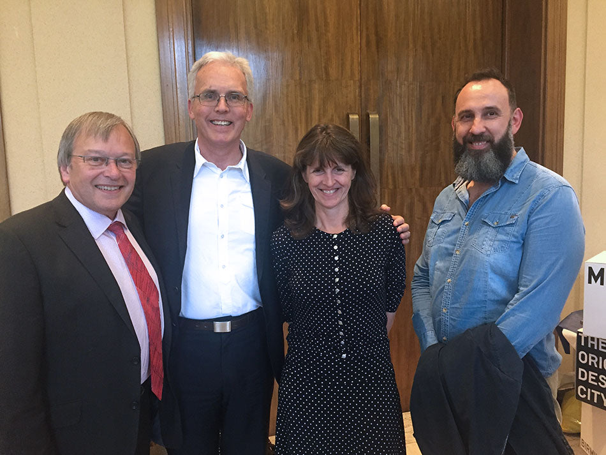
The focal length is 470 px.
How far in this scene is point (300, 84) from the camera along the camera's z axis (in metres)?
2.57

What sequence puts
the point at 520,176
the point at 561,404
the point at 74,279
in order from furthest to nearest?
the point at 561,404, the point at 520,176, the point at 74,279

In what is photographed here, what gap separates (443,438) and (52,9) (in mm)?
2319

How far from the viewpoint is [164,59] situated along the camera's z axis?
2.21 meters

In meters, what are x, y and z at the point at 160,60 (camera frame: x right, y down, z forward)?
(-0.68, -0.79, 2.21)

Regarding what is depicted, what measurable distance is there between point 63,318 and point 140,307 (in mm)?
227

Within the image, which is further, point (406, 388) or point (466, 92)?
point (406, 388)

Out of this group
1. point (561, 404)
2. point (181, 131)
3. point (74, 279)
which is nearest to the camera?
point (74, 279)

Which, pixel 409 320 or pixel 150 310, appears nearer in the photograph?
pixel 150 310

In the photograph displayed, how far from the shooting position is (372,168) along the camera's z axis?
2725 millimetres

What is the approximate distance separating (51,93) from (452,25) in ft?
7.20

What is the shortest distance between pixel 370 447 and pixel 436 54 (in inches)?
86.8

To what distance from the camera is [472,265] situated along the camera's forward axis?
1.45m

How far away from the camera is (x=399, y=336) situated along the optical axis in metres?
2.88

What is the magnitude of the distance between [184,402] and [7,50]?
1.70 meters

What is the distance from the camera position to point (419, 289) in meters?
1.73

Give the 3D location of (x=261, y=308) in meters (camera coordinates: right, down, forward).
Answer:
(-0.15, 0.30, 1.75)

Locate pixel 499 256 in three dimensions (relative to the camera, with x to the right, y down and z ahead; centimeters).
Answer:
(59, 9, 139)

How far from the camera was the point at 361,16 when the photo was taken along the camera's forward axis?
8.59 ft

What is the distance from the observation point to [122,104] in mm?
2201

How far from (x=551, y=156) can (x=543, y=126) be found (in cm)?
18

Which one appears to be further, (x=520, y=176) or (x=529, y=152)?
(x=529, y=152)

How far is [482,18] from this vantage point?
2770 mm
